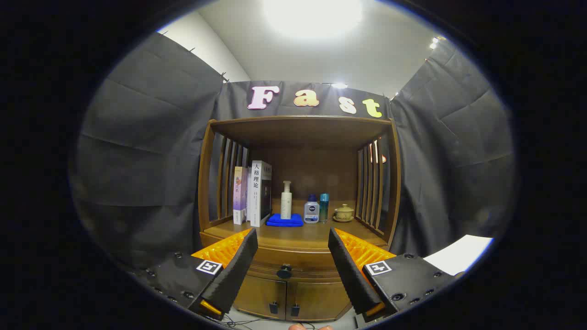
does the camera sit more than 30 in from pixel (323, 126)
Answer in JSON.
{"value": false}
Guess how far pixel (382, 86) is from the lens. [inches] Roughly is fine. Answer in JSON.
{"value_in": 80}
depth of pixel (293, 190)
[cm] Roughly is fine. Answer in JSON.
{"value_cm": 68}
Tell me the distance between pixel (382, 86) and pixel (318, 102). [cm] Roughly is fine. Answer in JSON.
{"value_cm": 198}
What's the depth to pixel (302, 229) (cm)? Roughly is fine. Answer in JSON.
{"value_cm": 48}
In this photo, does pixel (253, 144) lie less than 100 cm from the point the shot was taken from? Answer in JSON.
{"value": true}
